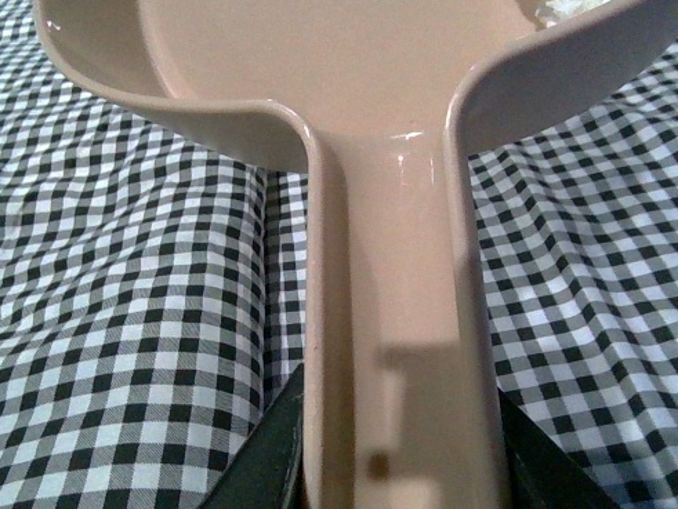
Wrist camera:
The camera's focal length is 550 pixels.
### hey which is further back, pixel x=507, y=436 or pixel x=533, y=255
pixel x=533, y=255

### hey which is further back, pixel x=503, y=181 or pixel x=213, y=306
pixel x=503, y=181

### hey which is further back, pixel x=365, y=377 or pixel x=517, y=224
pixel x=517, y=224

